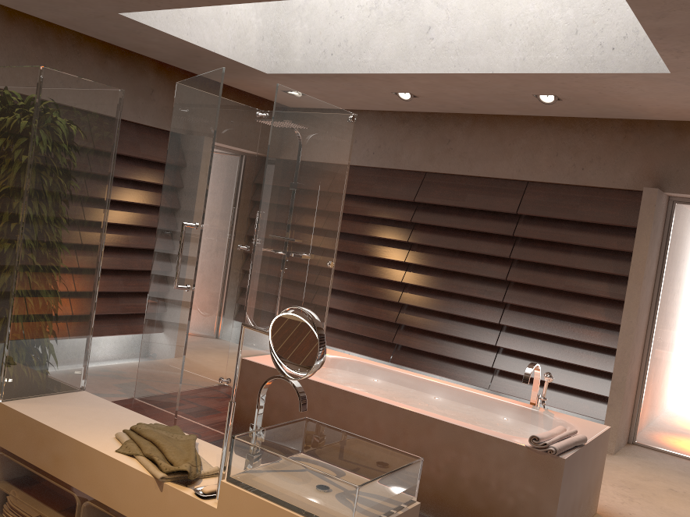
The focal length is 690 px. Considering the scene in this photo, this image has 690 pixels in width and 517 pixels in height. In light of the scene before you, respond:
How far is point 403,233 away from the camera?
647 centimetres

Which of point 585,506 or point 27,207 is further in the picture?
point 585,506

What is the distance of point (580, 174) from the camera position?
18.5 feet

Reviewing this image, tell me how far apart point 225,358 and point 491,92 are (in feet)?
9.42

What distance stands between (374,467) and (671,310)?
14.1 ft

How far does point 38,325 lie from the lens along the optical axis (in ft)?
8.29

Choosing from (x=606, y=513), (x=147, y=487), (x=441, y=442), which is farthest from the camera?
(x=606, y=513)

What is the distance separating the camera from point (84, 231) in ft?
8.62

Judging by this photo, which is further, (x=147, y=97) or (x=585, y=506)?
(x=147, y=97)

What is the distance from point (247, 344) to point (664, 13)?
2.87 metres

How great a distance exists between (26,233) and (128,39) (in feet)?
9.65

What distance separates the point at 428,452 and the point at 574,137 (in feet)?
10.6

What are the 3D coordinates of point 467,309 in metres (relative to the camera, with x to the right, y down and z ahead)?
(1.07, 0.45, 6.08)

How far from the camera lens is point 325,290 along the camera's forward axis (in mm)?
4954

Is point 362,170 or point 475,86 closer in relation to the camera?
point 475,86

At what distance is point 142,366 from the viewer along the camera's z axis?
4.69m

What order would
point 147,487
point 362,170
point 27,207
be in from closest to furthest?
point 147,487 < point 27,207 < point 362,170

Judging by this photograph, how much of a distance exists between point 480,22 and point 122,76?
2902 mm

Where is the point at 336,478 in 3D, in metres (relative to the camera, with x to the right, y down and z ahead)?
(-0.02, 0.53, 1.66)

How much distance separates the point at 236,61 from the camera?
5.16 metres

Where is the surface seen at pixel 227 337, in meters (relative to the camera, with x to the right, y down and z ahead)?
(-0.93, 0.63, 5.49)

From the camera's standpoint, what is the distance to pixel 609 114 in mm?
5152

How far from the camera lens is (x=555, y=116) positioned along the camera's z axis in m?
5.77
